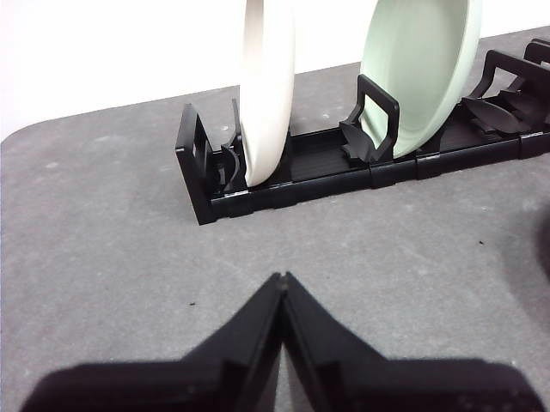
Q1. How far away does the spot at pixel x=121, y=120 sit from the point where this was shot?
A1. 65.0cm.

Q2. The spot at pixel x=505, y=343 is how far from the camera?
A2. 22.4cm.

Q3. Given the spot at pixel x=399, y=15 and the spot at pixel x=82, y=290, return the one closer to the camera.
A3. The spot at pixel x=82, y=290.

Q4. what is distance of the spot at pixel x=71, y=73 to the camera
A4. 68.3cm.

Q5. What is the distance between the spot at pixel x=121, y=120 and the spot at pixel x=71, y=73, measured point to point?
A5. 13.9cm.

